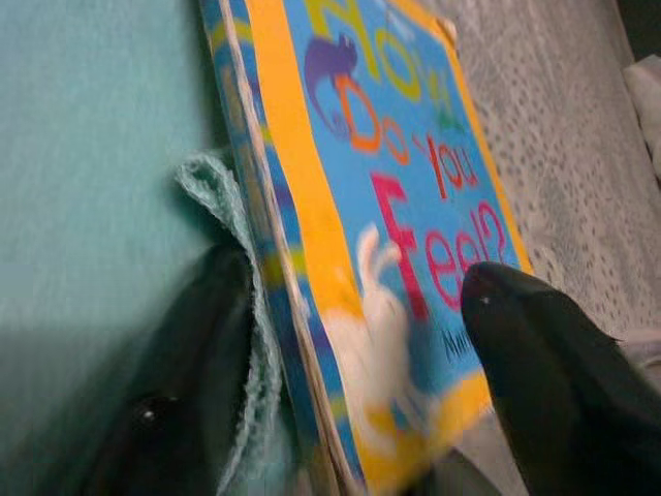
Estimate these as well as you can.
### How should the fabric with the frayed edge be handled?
Gently, without snagging loose threads.

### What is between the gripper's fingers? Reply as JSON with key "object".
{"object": "children's book"}

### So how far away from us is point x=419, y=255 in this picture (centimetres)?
Roughly 13.4 cm.

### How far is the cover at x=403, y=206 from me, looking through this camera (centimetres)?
The cover at x=403, y=206 sits about 13.8 cm away.

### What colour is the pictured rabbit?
The rabbit is white.

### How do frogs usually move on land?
Frogs usually move on land by hopping.

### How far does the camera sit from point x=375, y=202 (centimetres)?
It's 12.6 cm away.

